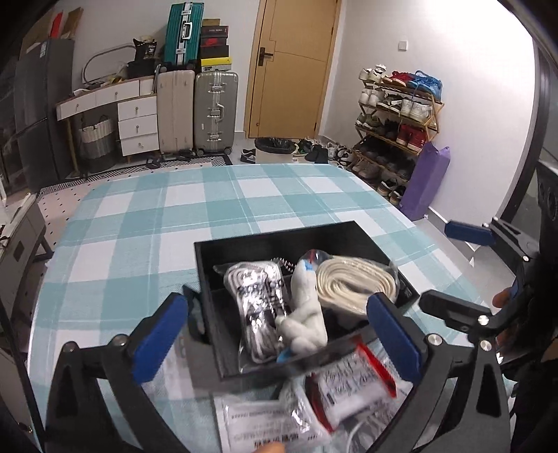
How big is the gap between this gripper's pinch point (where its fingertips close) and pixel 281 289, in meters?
0.07

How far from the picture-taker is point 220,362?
10.3 centimetres

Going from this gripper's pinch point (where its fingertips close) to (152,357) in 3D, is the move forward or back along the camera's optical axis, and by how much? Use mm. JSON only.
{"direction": "back", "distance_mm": 66}

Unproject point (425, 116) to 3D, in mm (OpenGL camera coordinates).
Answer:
(951, 742, -987)

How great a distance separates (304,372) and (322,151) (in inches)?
74.07

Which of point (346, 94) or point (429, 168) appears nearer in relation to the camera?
point (429, 168)

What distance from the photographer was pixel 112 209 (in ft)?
1.00

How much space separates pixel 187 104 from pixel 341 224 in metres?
1.68

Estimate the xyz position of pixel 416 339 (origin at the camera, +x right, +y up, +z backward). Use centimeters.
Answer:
(5.4, -4.2, -6.3)

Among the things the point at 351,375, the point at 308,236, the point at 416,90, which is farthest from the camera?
the point at 416,90

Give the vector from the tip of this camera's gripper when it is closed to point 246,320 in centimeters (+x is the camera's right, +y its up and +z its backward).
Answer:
(-2.6, -4.0, -3.8)

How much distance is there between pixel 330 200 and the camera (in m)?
0.42

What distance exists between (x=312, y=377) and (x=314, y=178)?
427mm

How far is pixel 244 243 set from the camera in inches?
7.69

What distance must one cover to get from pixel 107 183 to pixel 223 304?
16.58 inches

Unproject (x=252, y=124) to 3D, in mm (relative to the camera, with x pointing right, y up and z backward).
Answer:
(-280, 1169, -2121)

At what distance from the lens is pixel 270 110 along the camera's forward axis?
81.75 inches

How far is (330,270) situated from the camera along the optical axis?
203 millimetres

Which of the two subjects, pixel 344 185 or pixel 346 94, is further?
pixel 346 94

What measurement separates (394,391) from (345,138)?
238.1cm

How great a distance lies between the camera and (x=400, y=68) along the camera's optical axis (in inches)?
45.71

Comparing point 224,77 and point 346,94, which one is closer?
point 224,77

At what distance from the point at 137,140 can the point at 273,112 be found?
1449 mm

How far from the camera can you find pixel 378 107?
4.125 ft

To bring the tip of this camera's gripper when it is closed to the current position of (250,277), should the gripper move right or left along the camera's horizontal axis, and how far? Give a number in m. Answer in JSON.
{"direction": "left", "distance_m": 0.025}

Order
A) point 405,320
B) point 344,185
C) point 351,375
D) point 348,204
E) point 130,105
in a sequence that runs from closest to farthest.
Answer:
point 405,320 < point 351,375 < point 348,204 < point 344,185 < point 130,105

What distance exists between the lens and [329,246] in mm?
244
